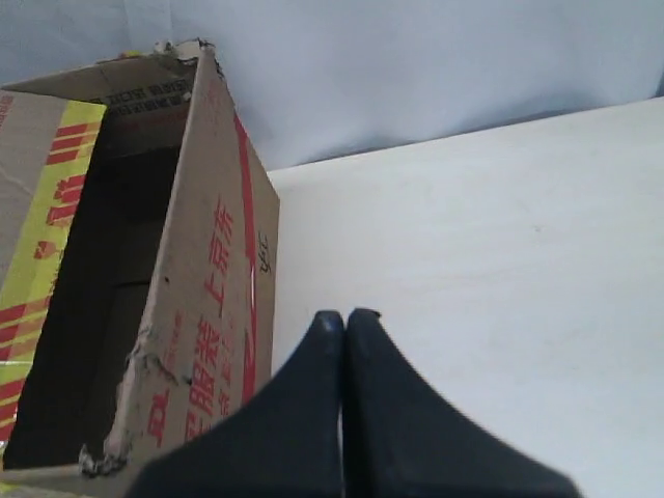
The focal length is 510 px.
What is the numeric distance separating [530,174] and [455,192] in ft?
0.240

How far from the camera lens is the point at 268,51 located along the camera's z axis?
0.483m

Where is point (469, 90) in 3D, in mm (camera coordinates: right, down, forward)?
(142, -141, 526)

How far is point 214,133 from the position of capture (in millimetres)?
391

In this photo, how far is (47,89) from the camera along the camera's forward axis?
0.427 m

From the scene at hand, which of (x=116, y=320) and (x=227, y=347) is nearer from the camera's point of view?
(x=227, y=347)

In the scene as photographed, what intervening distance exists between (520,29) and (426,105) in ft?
0.370

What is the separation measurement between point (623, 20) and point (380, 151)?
256 millimetres

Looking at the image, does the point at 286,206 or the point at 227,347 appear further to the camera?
the point at 286,206

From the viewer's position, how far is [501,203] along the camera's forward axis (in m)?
0.499

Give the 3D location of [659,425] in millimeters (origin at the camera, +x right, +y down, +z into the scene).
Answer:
(237, 143, 372)

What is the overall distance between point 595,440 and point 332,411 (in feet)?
1.252

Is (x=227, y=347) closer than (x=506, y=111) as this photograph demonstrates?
Yes

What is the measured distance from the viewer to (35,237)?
357mm

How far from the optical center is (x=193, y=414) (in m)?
0.292

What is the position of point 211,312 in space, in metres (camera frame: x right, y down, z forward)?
(-0.079, 0.056, 0.337)

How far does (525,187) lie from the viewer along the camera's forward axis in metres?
0.502

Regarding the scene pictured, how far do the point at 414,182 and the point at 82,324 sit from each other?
1.162 ft

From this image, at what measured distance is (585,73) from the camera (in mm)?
512

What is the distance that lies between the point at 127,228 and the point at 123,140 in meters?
0.129

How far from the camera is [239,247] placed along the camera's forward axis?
412 millimetres
